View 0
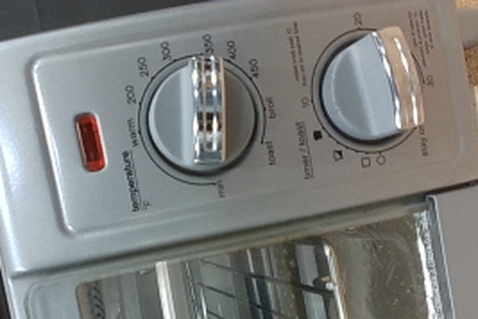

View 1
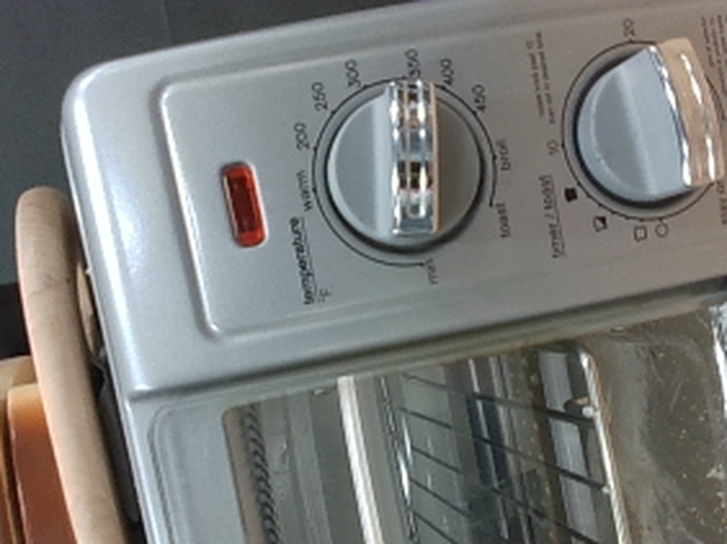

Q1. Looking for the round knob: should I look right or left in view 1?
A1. right

